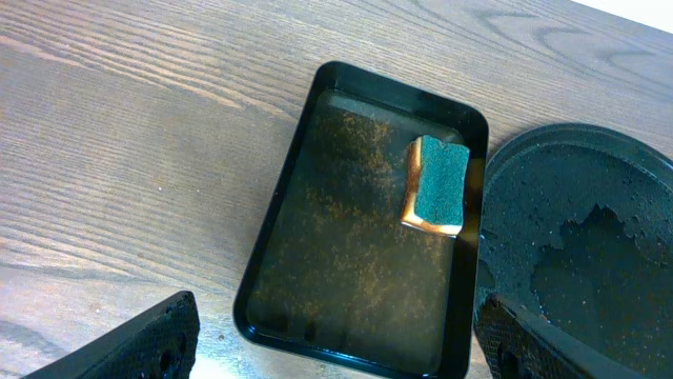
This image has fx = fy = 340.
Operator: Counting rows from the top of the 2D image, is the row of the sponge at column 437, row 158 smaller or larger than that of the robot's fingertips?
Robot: smaller
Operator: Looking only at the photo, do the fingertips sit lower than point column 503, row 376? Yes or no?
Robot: no
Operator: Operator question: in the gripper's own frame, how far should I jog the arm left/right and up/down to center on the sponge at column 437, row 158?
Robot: right 9.7 centimetres, then down 4.8 centimetres
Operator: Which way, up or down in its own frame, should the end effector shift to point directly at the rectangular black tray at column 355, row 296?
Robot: down
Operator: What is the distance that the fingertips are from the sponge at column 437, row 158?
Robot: 26.8 centimetres
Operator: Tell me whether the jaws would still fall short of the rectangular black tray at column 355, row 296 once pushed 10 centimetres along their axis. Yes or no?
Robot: yes
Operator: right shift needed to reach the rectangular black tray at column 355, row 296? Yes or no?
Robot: yes
